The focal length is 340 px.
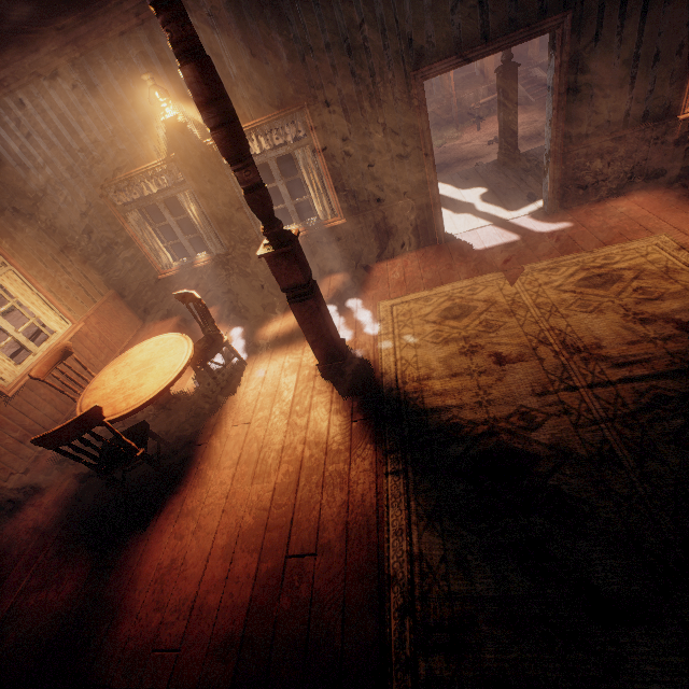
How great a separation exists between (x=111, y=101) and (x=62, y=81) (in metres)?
0.60

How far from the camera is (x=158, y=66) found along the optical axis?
14.3ft

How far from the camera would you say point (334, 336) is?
3.91 meters

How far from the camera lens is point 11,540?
3.78 meters

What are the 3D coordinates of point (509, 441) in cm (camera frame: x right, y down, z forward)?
(134, 79, 278)

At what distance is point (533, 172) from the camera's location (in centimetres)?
650

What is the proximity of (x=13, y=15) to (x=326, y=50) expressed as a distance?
306 centimetres

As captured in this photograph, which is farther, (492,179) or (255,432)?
(492,179)

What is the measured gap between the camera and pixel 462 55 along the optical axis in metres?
4.08

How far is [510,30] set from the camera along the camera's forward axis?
3.98m

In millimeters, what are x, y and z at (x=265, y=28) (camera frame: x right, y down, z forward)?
(-937, -3740, 4078)

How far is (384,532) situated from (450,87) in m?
15.9

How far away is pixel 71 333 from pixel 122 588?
13.9ft

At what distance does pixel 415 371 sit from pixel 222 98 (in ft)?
9.52

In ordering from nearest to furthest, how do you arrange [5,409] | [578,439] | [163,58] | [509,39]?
[578,439], [509,39], [163,58], [5,409]

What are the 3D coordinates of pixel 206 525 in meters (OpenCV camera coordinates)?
(-1.27, 1.66, 3.15)

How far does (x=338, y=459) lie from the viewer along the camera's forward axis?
323cm

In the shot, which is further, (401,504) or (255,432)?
(255,432)

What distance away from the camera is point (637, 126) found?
4500 millimetres

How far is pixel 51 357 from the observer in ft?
13.8

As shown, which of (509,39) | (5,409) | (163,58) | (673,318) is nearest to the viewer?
(673,318)

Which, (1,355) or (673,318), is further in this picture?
(1,355)

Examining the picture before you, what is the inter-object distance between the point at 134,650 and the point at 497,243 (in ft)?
19.5
